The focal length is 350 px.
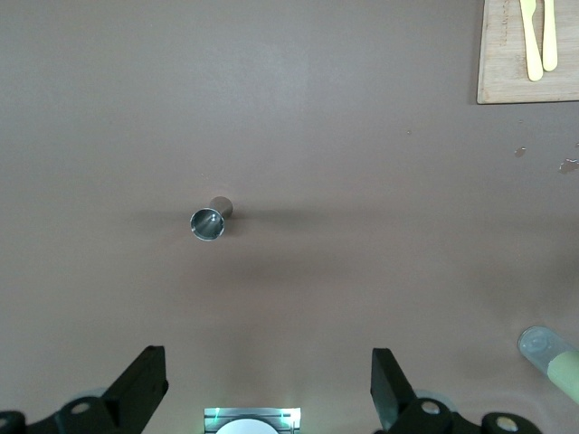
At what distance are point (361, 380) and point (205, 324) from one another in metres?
0.33

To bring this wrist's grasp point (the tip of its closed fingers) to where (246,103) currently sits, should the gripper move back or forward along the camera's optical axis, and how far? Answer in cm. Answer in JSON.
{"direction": "forward", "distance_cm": 39.9}

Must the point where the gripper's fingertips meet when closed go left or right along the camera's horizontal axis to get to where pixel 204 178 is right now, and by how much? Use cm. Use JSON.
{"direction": "left", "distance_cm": 13.7}

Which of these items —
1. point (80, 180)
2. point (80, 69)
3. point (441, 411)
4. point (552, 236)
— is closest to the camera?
point (441, 411)

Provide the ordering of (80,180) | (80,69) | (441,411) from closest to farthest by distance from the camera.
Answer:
1. (441,411)
2. (80,69)
3. (80,180)

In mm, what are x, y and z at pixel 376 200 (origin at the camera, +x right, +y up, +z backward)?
(147, 36, -611)

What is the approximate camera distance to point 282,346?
67.9 cm

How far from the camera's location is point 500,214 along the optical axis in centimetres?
62.5

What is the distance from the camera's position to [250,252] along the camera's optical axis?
628mm

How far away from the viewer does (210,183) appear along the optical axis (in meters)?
0.59

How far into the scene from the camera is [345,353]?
0.69 m

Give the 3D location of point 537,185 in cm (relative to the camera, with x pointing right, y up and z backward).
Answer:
(43.3, 6.2, -61.4)

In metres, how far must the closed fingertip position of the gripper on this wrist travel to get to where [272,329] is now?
0.53

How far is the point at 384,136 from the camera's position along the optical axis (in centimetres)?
58.3

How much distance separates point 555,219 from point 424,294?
0.27 meters

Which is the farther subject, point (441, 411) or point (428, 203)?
point (428, 203)

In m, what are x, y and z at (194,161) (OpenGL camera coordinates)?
(-0.163, 0.099, -0.583)

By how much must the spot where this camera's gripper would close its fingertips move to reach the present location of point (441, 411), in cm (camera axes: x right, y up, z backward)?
(5.3, 0.7, 6.3)

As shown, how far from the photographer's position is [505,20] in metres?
0.53

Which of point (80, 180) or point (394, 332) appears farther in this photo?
point (394, 332)

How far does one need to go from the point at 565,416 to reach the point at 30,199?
1.13 metres

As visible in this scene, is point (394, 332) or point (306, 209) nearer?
point (306, 209)

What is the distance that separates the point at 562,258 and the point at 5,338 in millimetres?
1056

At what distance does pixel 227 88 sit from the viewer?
55.6 cm

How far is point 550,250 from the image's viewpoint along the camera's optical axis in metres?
0.65

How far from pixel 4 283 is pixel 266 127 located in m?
0.55

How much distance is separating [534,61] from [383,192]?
30.2cm
